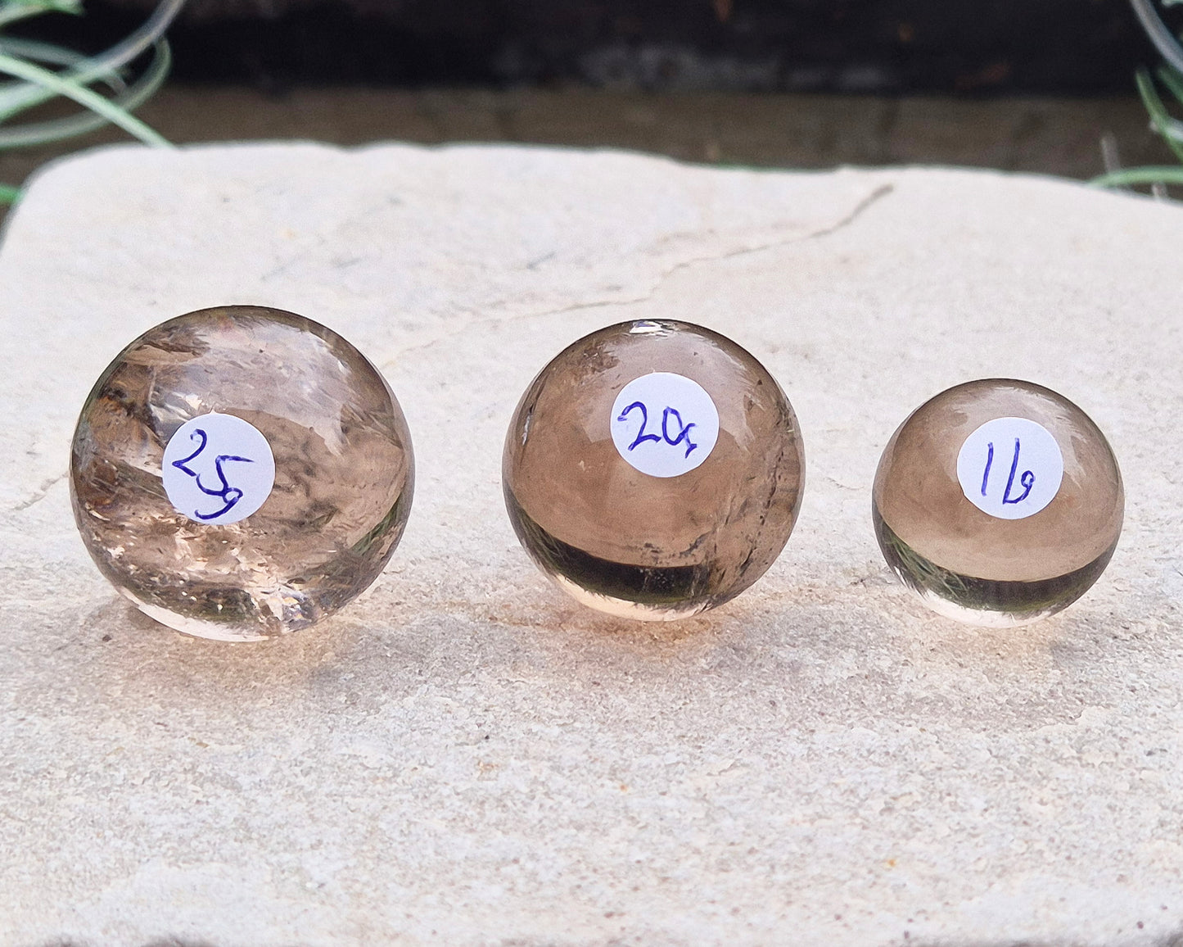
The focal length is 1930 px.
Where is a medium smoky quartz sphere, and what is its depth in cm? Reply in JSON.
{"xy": [241, 473], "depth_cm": 14.2}
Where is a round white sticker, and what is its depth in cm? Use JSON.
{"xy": [218, 468], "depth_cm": 14.2}
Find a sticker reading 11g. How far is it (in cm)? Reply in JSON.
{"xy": [1010, 468], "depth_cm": 14.7}
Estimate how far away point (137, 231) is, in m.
0.214
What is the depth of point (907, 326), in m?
0.200
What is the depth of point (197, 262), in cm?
20.8
